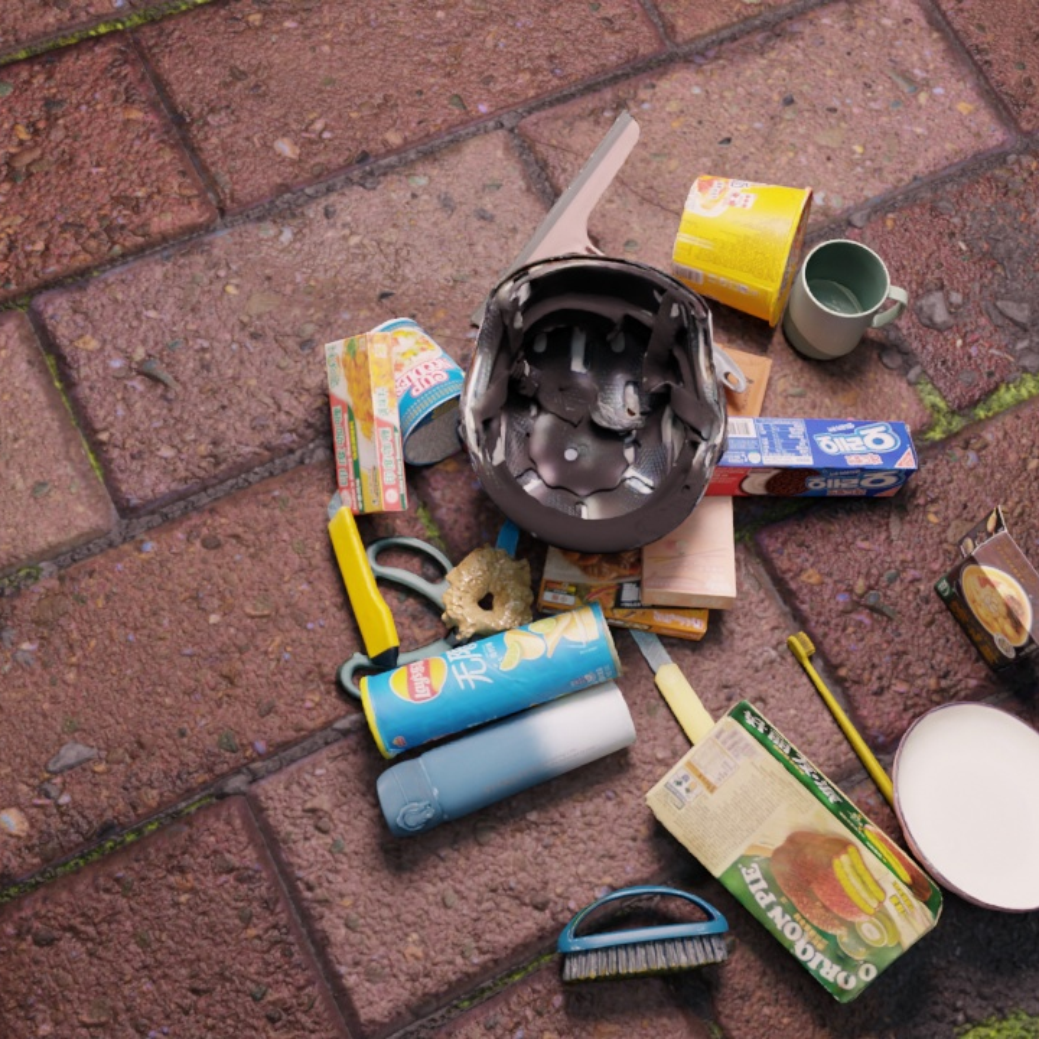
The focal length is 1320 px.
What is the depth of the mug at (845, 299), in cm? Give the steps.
Opposite edges: (786, 338), (885, 264)
Real size parallel to the image plane: about 12.0 cm
Size in the image = sqrt((885 - 786)^2 + (338 - 264)^2) = 124 px
Depth = focal length * real size / size in the image = 1320 * 12.0 / 124 = 127.7 cm
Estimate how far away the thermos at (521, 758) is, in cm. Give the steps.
Opposite edges: (381, 810), (627, 707)
Real size parallel to the image plane: about 22.7 cm
Size in the image = sqrt((627 - 381)^2 + (810 - 707)^2) = 267 px
Depth = focal length * real size / size in the image = 1320 * 22.7 / 267 = 112.2 cm
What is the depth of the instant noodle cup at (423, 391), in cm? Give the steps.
Opposite edges: (401, 317), (437, 462)
Real size parallel to the image plane: about 13.7 cm
Size in the image = sqrt((437 - 401)^2 + (462 - 317)^2) = 149 px
Depth = focal length * real size / size in the image = 1320 * 13.7 / 149 = 121.4 cm
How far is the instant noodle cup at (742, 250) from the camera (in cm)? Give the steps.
Opposite edges: (803, 187), (769, 326)
Real size parallel to the image plane: about 13.8 cm
Size in the image = sqrt((803 - 769)^2 + (326 - 187)^2) = 143 px
Depth = focal length * real size / size in the image = 1320 * 13.8 / 143 = 127.4 cm
